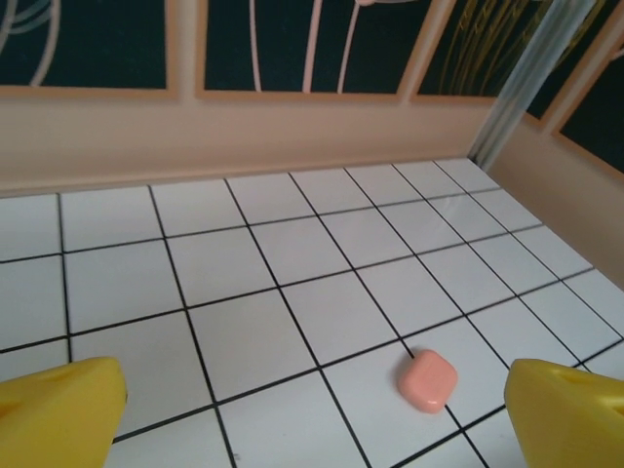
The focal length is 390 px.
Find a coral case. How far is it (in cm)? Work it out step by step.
Location: (427, 381)
Opposite edges: (409, 368), (450, 395)
Apparent span = sqrt((450 - 409)^2 + (395 - 368)^2) = 49 px
Real span: about 4.3 cm
Distance = focal length * real span / apparent span = 390 * 4.3 / 49 = 34.2 cm
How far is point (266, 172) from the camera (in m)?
0.591
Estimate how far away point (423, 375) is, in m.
0.358
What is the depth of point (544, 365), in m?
0.084
